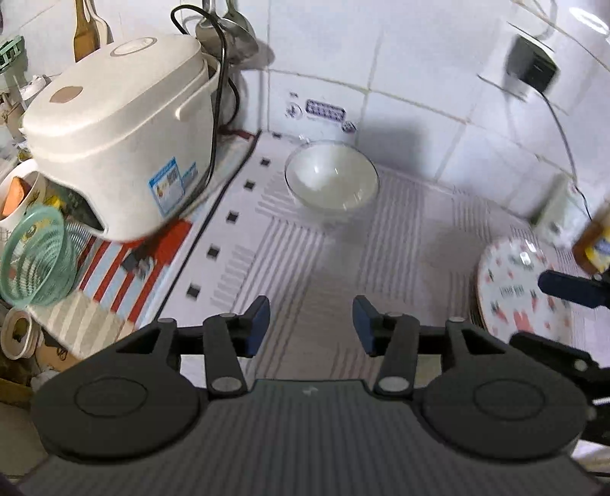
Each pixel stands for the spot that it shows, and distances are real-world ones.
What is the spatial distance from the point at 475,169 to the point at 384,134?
16.4 cm

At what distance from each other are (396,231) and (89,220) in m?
0.40

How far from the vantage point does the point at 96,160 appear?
0.21 m

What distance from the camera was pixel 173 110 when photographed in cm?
25.6

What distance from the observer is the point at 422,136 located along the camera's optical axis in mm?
390

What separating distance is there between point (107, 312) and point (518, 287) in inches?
21.68

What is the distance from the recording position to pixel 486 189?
42.0cm

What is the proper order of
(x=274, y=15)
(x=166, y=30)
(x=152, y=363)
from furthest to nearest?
(x=166, y=30)
(x=274, y=15)
(x=152, y=363)

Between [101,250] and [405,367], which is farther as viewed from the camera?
[101,250]

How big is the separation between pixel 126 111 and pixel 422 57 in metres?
0.34

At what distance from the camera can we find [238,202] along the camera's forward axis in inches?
15.03

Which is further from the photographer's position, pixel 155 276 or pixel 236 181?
pixel 236 181

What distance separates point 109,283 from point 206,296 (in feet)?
0.47

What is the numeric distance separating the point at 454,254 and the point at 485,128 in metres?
0.19

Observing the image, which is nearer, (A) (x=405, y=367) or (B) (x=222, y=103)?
(A) (x=405, y=367)

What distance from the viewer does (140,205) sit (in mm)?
282

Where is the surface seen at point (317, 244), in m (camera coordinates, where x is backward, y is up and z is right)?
(-0.360, -0.011, 0.012)

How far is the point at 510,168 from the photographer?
36.9 cm

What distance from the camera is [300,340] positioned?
29.3 centimetres

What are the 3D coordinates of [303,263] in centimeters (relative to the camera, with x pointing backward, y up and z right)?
(-34.5, -3.3, -0.6)

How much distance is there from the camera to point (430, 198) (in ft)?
1.37

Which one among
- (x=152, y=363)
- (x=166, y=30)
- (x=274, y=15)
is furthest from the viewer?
(x=166, y=30)

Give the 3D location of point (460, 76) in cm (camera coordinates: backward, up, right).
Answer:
(-29.3, 21.0, 20.1)
